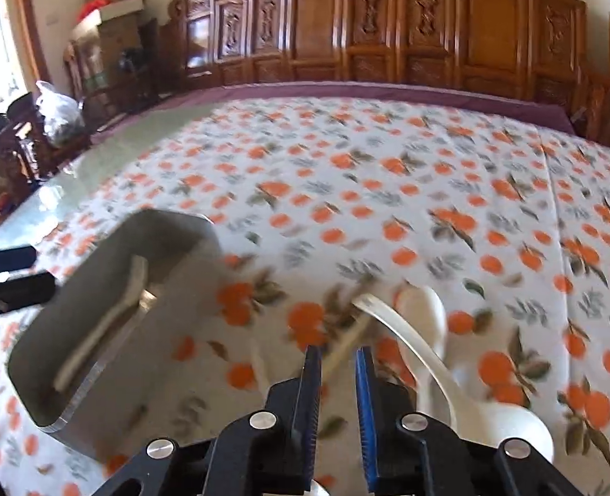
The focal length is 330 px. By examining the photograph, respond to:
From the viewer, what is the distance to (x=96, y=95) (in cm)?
141.3

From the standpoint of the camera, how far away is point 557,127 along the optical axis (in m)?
0.71

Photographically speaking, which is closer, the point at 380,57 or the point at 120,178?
the point at 120,178

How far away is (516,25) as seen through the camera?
0.79m

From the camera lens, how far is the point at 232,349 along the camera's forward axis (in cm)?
22.9

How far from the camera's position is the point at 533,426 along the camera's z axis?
131mm

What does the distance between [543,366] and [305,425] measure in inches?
7.49

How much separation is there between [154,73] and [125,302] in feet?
6.45

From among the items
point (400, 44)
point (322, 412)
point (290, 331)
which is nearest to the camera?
point (322, 412)

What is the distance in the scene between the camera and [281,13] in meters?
1.22

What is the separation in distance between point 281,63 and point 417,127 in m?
1.10

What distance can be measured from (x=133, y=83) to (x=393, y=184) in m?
1.84

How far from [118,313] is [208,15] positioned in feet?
5.70

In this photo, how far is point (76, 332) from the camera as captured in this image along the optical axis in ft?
0.83

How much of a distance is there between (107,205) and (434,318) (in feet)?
1.60

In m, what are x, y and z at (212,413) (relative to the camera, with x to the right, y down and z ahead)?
(-0.063, 0.106, 0.193)

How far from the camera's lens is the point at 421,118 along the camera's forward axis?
1.687 feet

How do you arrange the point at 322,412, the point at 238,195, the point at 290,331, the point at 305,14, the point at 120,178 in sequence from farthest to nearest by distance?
1. the point at 305,14
2. the point at 120,178
3. the point at 238,195
4. the point at 290,331
5. the point at 322,412

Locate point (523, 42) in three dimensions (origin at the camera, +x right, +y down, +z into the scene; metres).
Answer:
(0.722, -0.739, 0.802)

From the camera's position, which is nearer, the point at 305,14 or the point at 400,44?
the point at 400,44

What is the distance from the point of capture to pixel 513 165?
36.8 centimetres

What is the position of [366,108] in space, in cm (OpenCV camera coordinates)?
(10.8, -26.0, 57.6)

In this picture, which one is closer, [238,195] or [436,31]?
[238,195]
